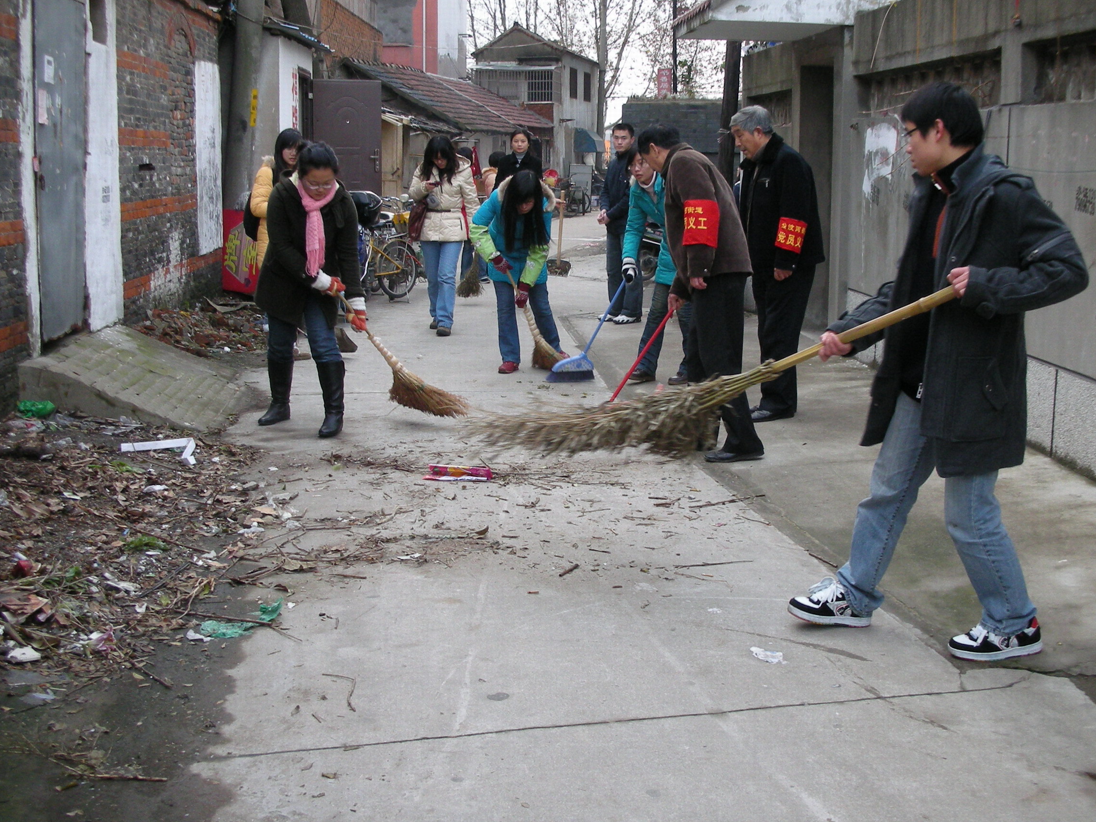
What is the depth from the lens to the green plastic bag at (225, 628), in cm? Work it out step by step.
Edges: (202, 622), (257, 625)
Real size across the view ≈ 19.7 cm
Size in the image = √((257 − 202)² + (625 − 622)²) = 55 px
Focal length ≈ 1140 px
Distance = focal length × real size / size in the image = 1140 × 19.7 / 55 = 408.3 cm
